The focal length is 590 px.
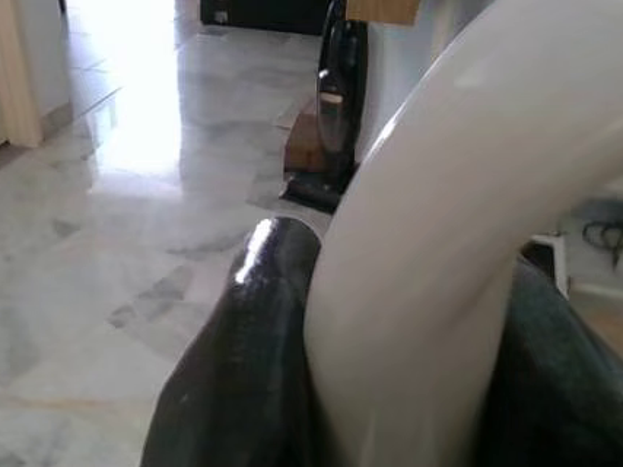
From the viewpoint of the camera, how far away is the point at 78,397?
101.8 cm

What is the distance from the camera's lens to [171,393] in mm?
60

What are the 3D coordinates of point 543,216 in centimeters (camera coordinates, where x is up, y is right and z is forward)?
(0.2, 2.4, 6.3)

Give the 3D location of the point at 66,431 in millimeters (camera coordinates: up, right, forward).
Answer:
(-330, -409, 959)

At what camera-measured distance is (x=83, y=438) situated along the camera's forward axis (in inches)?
37.46

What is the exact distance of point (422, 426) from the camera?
63 millimetres

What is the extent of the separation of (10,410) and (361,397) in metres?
1.094

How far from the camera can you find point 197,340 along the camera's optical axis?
0.066 meters

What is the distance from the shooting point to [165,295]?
126.5 centimetres

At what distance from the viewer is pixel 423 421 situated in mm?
63

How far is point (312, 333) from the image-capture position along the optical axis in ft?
0.205

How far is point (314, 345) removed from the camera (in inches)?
2.46

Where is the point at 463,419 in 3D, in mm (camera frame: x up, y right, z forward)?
(-21, 17, 65)

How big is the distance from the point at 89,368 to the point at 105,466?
216mm

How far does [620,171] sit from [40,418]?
1.083 m
